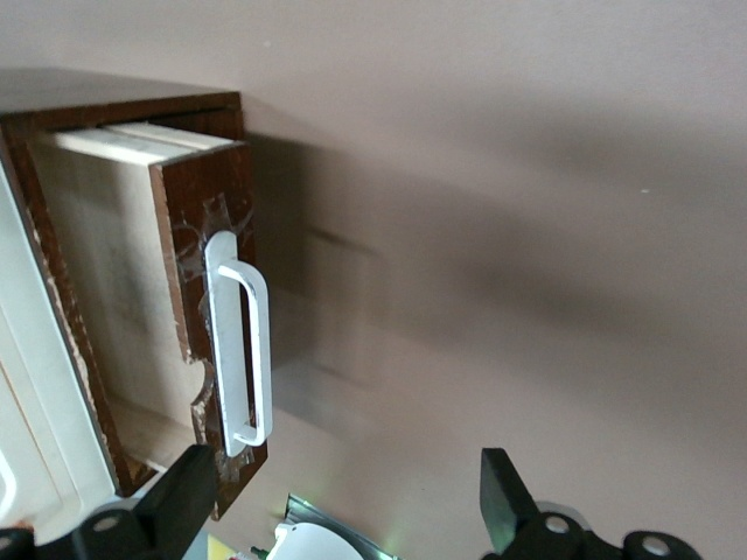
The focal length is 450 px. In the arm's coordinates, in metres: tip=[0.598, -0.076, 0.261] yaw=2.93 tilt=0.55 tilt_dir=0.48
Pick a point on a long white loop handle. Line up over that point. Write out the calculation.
Long white loop handle: at (241, 345)
Where the gripper would land: (494, 208)
Error right in the picture ≈ -0.166 m
Error up in the picture ≈ -0.095 m
Picture right, in the arm's axes = (cos(yaw), sin(yaw)) = (cos(2.93), sin(2.93)) = (-0.978, 0.210)
Picture up, in the arm's axes = (-sin(yaw), cos(yaw)) = (-0.210, -0.978)
Move = error right × picture right + error up × picture up = -0.166 × (-0.978, 0.210) + (-0.095) × (-0.210, -0.978) = (0.182, 0.058) m
Target = tip + move = (0.598, -0.076) + (0.182, 0.058) = (0.780, -0.018) m
Distance to move = √(0.182² + 0.058²) = 0.191 m
Lined up before the move (within 0.02 m)? 0.191 ≥ 0.02, so no
